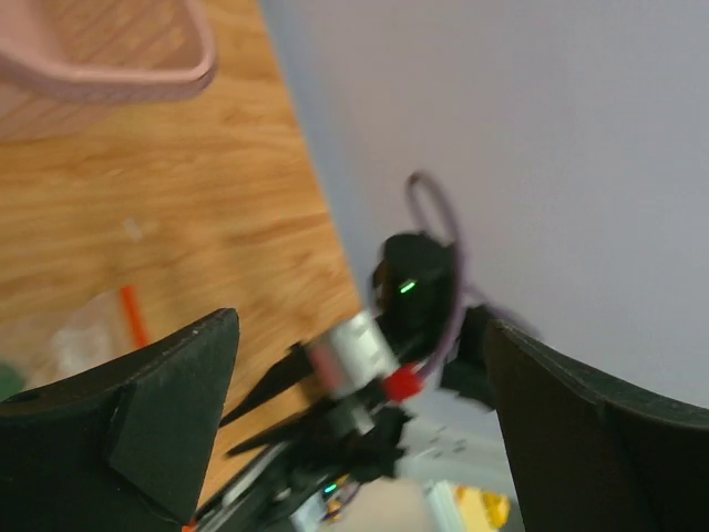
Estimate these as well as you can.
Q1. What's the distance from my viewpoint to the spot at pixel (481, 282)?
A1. Estimated at 75.5 centimeters.

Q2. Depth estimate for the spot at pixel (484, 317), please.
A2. The camera is 37.8 centimeters from the spot at pixel (484, 317).

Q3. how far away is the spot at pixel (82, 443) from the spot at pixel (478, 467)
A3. Best guess: 49.3 centimeters.

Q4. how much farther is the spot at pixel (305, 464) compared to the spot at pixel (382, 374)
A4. Something like 28.3 centimeters.

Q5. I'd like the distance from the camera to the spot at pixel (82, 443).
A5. 6.7 centimeters or so.

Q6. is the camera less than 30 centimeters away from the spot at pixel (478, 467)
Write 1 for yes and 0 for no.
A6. 0

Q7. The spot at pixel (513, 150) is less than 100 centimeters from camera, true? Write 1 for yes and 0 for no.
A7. 1

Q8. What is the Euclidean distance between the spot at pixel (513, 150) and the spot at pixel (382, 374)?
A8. Looks like 52.6 centimeters.

